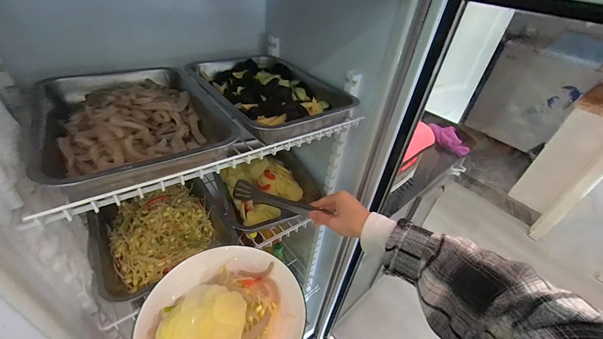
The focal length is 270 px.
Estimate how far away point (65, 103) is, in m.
0.38
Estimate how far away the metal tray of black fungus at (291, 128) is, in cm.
51.9
